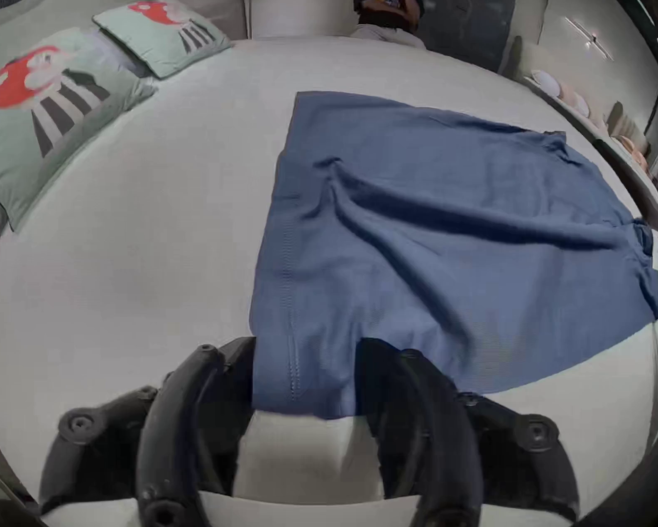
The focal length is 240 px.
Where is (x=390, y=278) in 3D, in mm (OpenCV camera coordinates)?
(37, 9, 139)

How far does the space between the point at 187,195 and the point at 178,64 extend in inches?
25.08

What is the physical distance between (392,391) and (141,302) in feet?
0.509

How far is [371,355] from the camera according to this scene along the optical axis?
92 millimetres

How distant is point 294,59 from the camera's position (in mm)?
400

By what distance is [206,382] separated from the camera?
0.063m

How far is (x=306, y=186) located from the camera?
0.564ft

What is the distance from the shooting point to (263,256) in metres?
0.143

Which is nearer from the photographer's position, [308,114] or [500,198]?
[500,198]

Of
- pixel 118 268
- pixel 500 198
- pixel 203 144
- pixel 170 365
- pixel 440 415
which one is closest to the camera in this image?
pixel 440 415

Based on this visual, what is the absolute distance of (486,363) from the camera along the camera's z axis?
0.369 feet

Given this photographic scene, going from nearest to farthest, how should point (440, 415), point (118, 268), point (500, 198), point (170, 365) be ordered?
point (440, 415) → point (170, 365) → point (118, 268) → point (500, 198)

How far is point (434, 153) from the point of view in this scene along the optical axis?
20.4 centimetres

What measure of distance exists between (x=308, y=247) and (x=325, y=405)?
90mm

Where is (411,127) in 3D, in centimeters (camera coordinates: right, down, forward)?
(9.7, -15.2, 23.0)

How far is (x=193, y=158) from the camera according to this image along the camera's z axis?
194 millimetres

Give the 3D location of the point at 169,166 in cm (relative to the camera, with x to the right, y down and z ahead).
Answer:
(-16.2, -9.5, 18.8)

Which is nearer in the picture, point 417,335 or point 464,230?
point 417,335

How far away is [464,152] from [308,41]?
2.604ft

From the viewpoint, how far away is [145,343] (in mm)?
111

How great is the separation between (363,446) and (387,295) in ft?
0.276

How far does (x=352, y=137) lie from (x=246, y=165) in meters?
0.107

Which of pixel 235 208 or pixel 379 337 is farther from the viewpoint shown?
pixel 235 208
